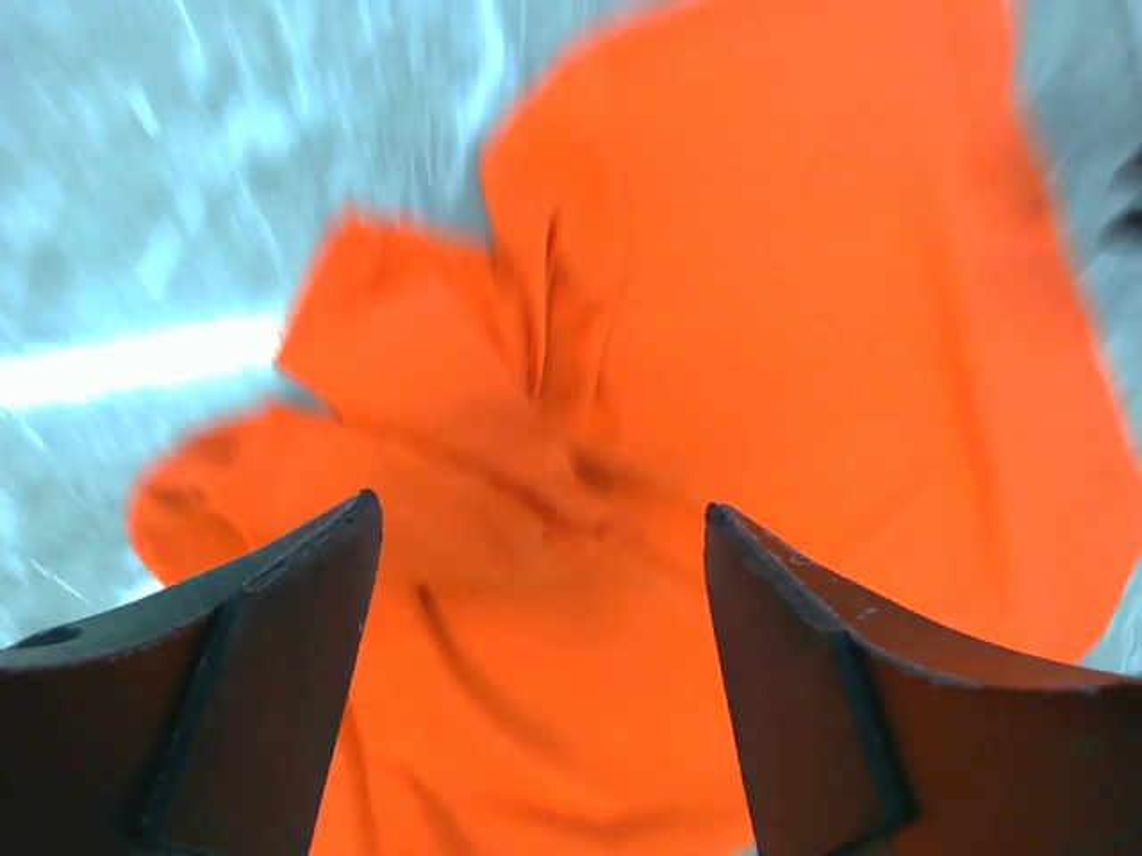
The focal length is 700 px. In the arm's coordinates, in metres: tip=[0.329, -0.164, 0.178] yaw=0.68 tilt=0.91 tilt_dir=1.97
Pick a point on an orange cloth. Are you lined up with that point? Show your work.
Orange cloth: at (771, 289)
Going straight down, the gripper lands at: (440, 469)
Offset right in the image ≈ 0.171 m
Offset up in the image ≈ 0.088 m
Image right, in the arm's axes = (cos(yaw), sin(yaw)) = (cos(0.68), sin(0.68)) = (0.778, 0.629)
Image up, in the arm's axes = (-sin(yaw), cos(yaw)) = (-0.629, 0.778)
Move = offset right * image right + offset up * image up = 0.171 * (0.778, 0.629) + 0.088 * (-0.629, 0.778) = (0.078, 0.176) m
New position = tip + move = (0.329, -0.164) + (0.078, 0.176) = (0.407, 0.012) m
Distance to move = sqrt(0.078^2 + 0.176^2) = 0.193 m
Lined up (within 0.02 m)? 0.193 >= 0.02, so no
